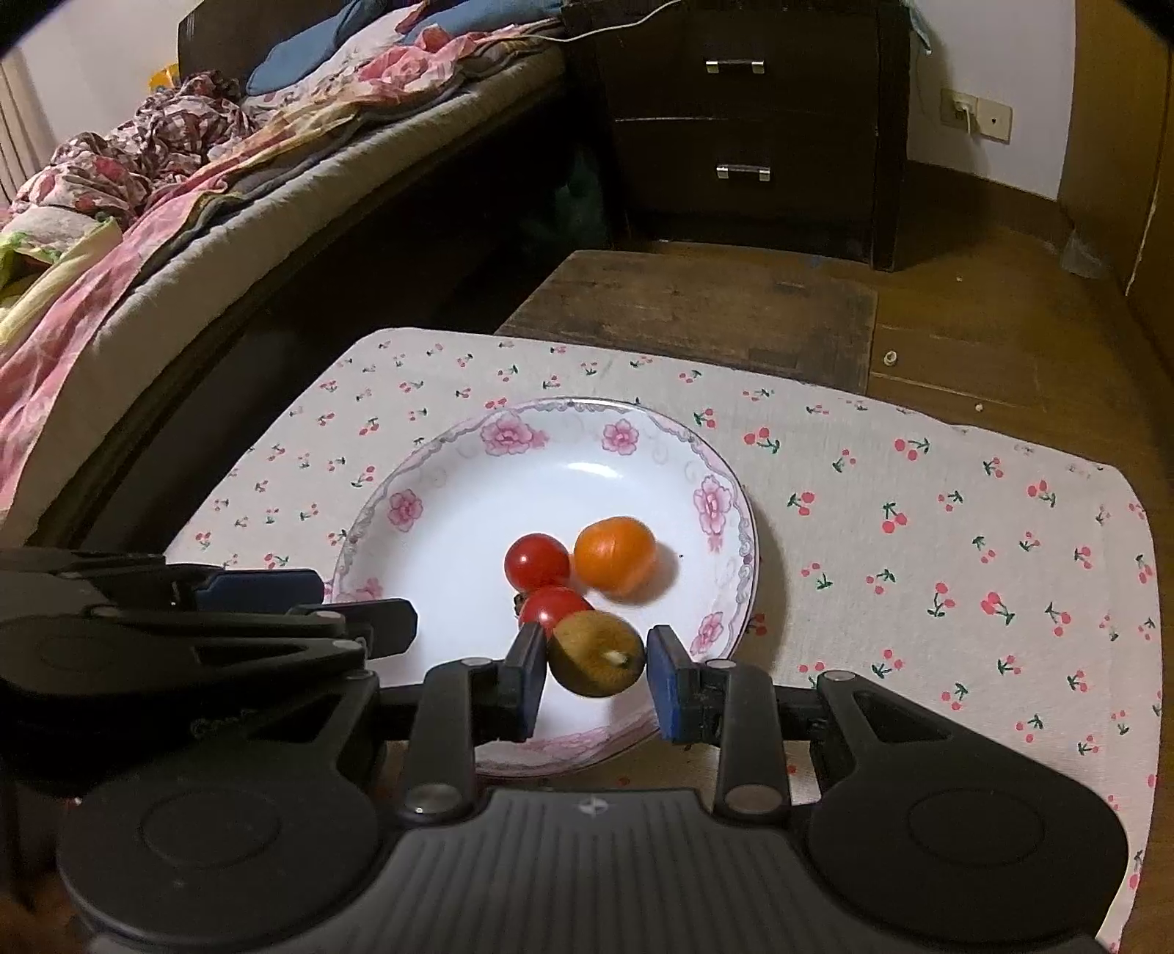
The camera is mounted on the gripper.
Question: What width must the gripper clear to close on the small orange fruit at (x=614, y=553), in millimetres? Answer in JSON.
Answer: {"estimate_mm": 36}

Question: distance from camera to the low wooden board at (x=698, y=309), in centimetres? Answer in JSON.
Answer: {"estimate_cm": 38.4}

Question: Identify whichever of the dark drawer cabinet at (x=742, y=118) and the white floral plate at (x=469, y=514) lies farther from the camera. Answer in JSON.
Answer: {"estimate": "dark drawer cabinet"}

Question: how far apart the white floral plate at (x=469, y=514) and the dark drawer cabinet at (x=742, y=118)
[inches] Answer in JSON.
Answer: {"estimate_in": 32.5}

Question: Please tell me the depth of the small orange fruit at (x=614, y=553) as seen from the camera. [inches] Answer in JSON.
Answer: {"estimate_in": 8.7}

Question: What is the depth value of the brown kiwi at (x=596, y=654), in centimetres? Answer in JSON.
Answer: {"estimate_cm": 13.8}

